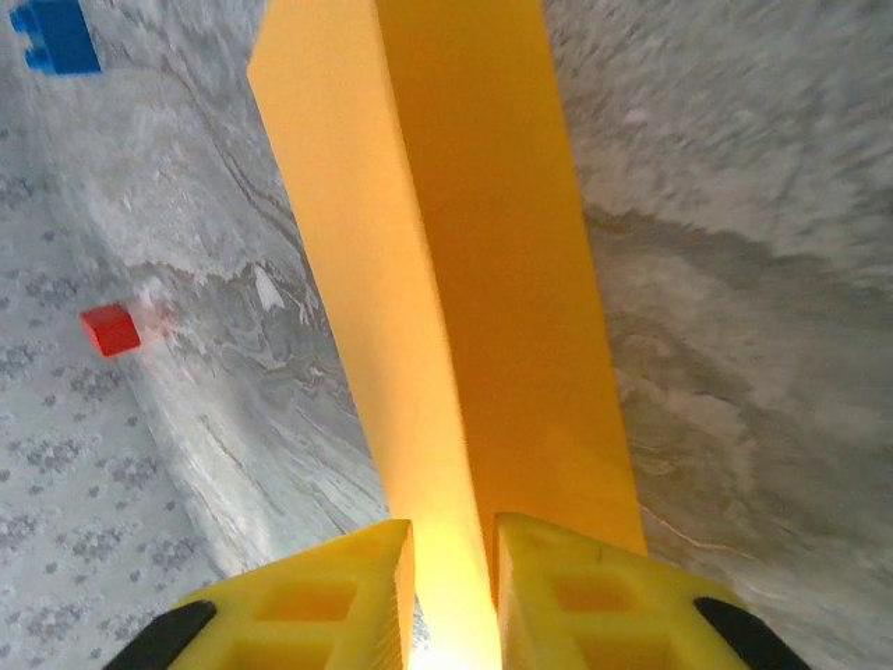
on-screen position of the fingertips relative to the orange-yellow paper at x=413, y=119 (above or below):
below
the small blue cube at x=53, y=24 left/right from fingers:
181 millimeters to the left
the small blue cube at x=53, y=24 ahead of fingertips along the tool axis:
216 millimeters
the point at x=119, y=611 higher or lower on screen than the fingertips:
lower
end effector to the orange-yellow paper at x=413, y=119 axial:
18 millimeters
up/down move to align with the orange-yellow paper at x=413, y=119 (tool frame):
66 millimeters up
